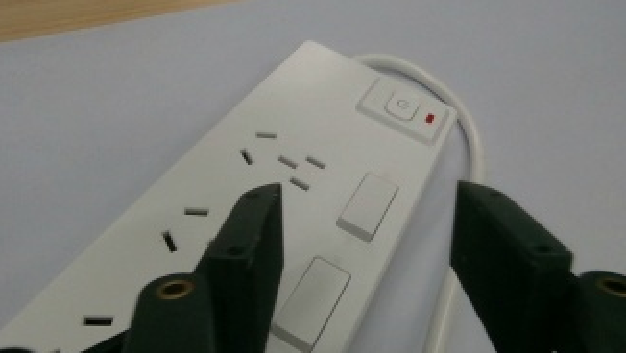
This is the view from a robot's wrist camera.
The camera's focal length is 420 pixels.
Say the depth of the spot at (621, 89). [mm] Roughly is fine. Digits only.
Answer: 277
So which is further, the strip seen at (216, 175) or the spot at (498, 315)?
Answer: strip seen at (216, 175)
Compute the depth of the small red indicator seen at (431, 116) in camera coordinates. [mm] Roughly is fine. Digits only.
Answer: 191
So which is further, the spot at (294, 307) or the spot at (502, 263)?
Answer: spot at (294, 307)
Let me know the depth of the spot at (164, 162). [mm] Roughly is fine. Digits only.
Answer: 186
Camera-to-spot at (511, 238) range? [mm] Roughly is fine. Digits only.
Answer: 75
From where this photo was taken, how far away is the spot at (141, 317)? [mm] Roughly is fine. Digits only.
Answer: 62
